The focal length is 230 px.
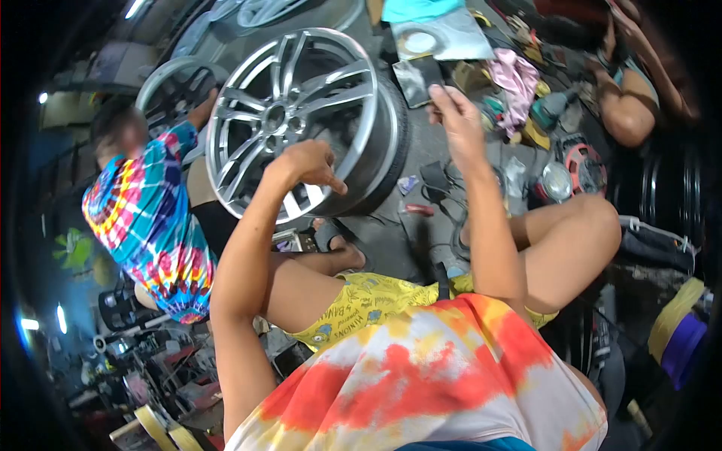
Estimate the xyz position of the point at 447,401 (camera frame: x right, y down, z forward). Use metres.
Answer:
(0.070, 0.147, 0.155)

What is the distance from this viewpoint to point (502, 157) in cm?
60.6

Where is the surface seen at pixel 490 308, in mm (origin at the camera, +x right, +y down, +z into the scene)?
(176, 106, 286)

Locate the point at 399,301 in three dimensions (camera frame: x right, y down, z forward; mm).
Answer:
(69, 143, 474)

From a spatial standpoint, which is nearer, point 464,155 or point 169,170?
point 464,155

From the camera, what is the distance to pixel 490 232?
302mm

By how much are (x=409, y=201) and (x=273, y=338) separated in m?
0.959

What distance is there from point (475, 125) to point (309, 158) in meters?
0.235

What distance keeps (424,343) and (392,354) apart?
3.9 cm

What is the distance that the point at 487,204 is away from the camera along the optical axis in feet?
0.980

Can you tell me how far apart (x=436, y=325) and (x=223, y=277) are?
0.928 feet

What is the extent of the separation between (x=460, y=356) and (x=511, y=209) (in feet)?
1.910

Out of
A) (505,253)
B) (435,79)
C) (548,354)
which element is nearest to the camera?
(548,354)

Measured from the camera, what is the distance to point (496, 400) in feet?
0.468

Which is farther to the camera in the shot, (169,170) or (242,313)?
(169,170)

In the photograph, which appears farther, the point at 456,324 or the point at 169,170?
the point at 169,170

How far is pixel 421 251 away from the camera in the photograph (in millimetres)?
727

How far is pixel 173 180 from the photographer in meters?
0.486

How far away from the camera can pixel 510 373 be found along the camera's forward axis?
0.572ft

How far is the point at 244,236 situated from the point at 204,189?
55.2 centimetres

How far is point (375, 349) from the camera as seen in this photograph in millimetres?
250

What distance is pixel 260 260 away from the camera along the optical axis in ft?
0.934

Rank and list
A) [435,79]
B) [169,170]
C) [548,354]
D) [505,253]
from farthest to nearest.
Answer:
[169,170] → [505,253] → [435,79] → [548,354]
